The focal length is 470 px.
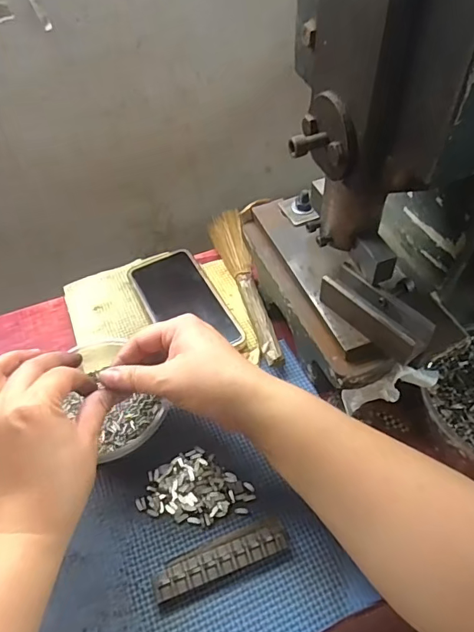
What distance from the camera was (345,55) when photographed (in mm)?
279

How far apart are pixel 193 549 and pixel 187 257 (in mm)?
306

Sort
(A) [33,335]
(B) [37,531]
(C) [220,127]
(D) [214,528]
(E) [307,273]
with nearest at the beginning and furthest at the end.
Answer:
(B) [37,531]
(D) [214,528]
(E) [307,273]
(A) [33,335]
(C) [220,127]

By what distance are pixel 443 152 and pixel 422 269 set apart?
0.202 metres

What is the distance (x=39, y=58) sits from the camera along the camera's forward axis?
1.667 feet

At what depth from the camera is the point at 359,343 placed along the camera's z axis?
0.374 meters

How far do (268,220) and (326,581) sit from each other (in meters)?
0.320

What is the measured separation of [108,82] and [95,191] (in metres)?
0.149

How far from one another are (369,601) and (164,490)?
0.171 meters

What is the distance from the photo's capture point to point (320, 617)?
0.331m

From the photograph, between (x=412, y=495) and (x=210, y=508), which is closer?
(x=412, y=495)

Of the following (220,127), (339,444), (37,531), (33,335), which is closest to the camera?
(37,531)

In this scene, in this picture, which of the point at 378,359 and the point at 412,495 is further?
the point at 378,359

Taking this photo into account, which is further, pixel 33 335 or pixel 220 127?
pixel 220 127

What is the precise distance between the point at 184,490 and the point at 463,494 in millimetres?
205

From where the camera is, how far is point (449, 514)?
284mm

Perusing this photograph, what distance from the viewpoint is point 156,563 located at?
0.349 meters

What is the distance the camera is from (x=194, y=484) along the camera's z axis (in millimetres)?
381

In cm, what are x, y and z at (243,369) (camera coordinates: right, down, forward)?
(0.4, 3.7, 32.6)

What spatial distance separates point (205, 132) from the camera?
0.614 m

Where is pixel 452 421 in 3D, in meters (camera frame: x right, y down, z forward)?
(0.178, 0.087, 0.386)

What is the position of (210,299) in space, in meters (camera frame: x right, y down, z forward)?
(-0.028, -0.018, 0.496)

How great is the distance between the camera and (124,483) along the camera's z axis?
0.386 meters
